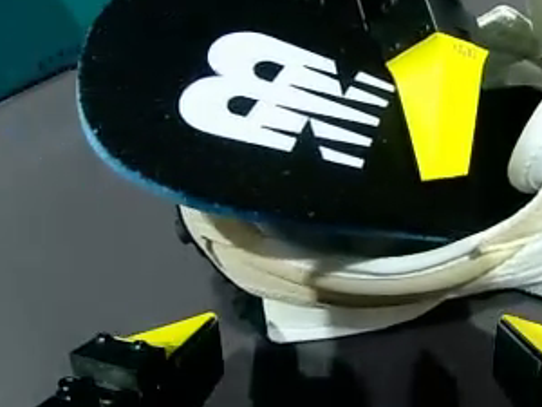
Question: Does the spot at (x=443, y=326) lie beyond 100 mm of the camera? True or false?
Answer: True.

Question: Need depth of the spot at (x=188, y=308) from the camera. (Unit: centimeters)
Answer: ~20.2 cm.

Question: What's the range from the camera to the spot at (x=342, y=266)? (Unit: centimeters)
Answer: ~10.8 cm.

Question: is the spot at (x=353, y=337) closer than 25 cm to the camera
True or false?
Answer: True.

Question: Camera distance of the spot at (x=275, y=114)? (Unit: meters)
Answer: ~0.080 m.

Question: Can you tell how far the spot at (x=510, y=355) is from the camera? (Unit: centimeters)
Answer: ~8.6 cm.

